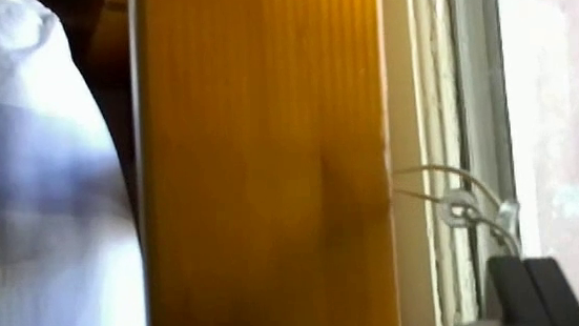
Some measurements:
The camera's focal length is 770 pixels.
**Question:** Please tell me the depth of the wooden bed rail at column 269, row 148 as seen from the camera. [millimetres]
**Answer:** 193 mm

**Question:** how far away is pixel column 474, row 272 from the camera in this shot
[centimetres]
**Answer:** 42.3 cm

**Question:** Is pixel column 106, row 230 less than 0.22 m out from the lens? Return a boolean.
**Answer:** false

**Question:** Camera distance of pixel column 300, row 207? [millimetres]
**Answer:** 193 mm

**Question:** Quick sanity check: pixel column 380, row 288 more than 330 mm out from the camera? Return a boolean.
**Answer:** false

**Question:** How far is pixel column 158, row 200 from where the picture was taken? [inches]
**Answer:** 7.2 in

